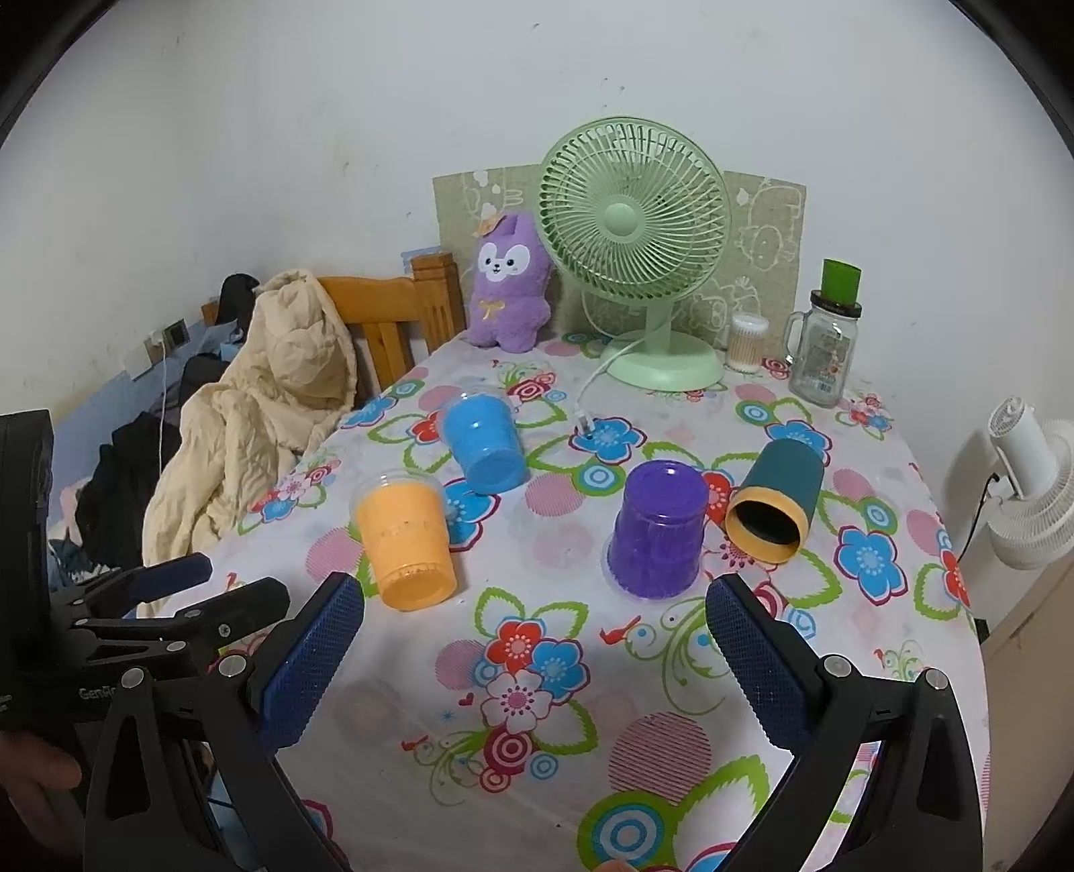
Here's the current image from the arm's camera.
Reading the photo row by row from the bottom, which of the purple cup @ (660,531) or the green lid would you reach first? The purple cup
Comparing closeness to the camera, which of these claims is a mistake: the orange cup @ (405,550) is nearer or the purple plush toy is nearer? The purple plush toy is nearer
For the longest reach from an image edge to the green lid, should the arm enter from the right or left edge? Left
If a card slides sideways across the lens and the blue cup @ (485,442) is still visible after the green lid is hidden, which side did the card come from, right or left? Right
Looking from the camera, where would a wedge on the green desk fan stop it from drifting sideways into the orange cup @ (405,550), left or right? Left
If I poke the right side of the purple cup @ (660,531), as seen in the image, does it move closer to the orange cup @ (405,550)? Yes
